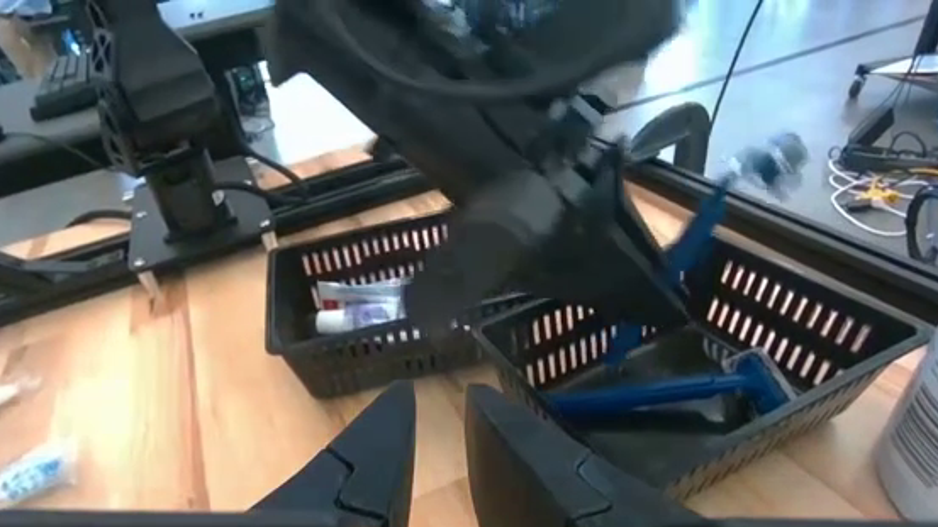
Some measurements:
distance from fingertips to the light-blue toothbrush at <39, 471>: 11.3 inches
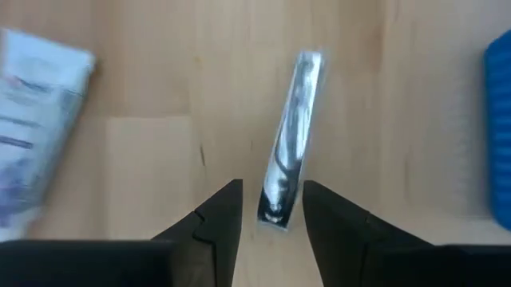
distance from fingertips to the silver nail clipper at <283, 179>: 0.2 inches
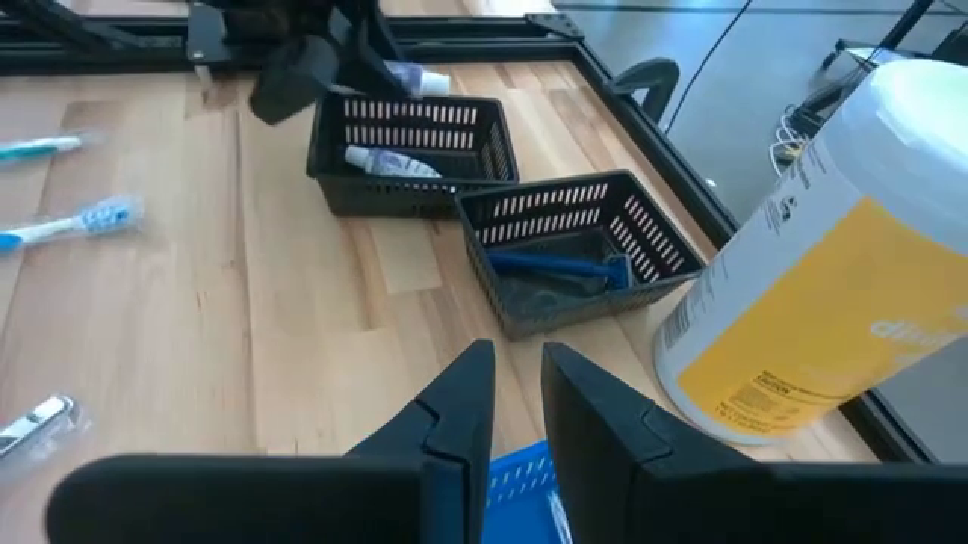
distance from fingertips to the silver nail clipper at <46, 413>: 11.6 inches
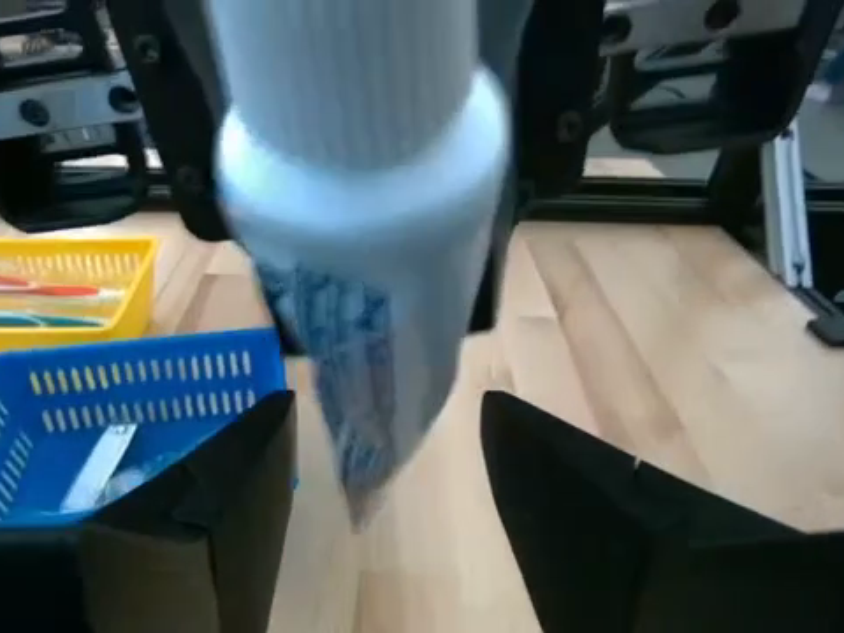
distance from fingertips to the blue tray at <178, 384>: 9.0 inches
